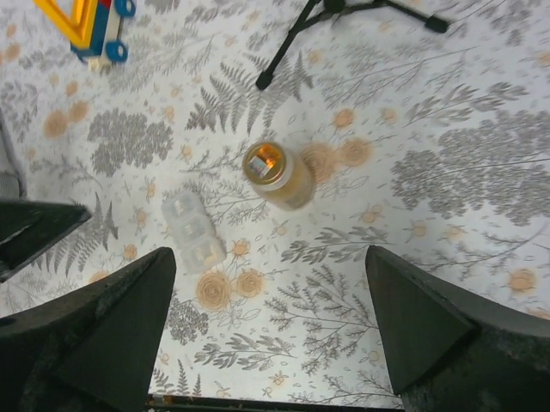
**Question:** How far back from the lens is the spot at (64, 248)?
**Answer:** 0.463m.

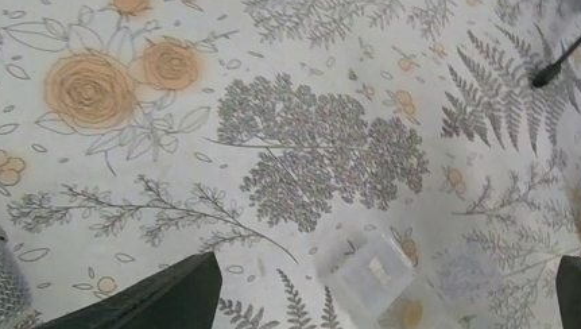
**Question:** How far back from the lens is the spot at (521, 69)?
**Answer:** 0.413m.

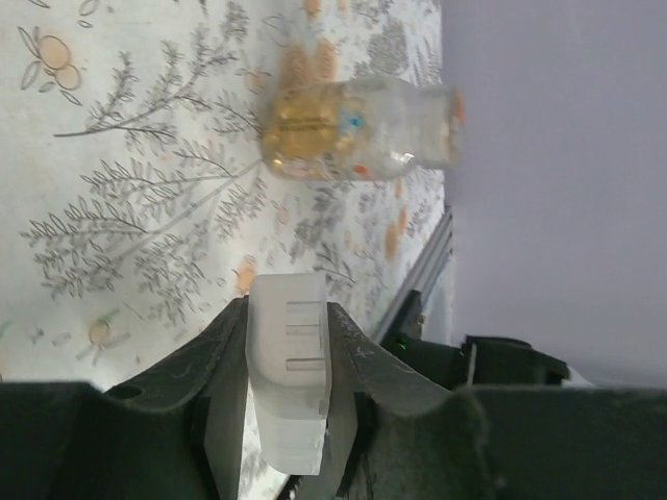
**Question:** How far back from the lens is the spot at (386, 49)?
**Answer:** 0.395m.

